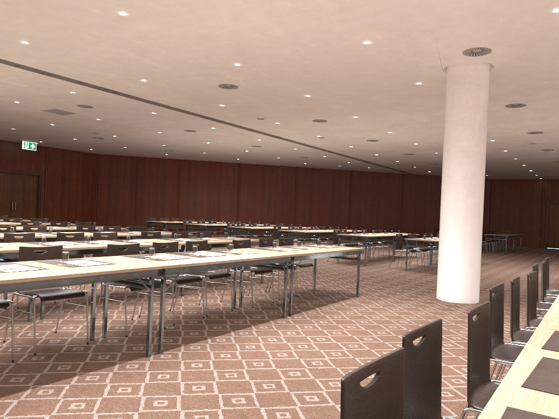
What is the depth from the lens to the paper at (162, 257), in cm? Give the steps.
Edge pixels: (140, 257), (184, 257)
Physical size across the line of sight ≈ 47.1 cm
Size in pixels = 184 − 140 = 44 px
Focal length ≈ 480 px
Distance from the camera = focal length × physical size / size in pixels = 480 × 47.1 / 44 = 513.8 cm
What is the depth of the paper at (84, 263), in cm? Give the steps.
Edge pixels: (57, 263), (112, 263)
Physical size across the line of sight ≈ 50.3 cm
Size in pixels = 112 − 57 = 55 px
Distance from the camera = focal length × physical size / size in pixels = 480 × 50.3 / 55 = 439.0 cm
